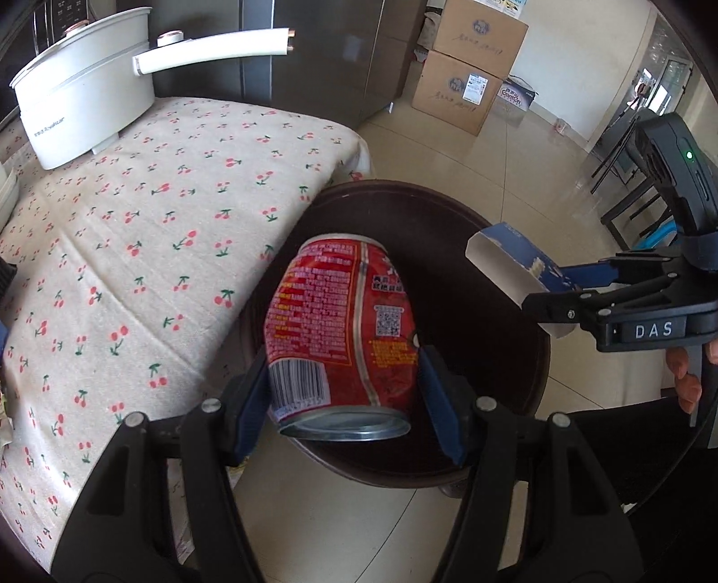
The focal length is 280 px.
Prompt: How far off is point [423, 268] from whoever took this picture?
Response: Approx. 327 millimetres.

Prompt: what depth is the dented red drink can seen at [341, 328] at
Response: Approx. 95 millimetres.

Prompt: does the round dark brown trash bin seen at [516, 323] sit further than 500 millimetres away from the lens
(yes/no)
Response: No.

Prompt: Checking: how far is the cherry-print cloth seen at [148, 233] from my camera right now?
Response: Approx. 155 millimetres.

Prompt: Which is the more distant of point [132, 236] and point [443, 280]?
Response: Point [443, 280].

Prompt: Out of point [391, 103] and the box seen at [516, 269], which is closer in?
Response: The box seen at [516, 269].

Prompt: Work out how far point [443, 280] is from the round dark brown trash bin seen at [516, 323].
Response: Approx. 109 millimetres.

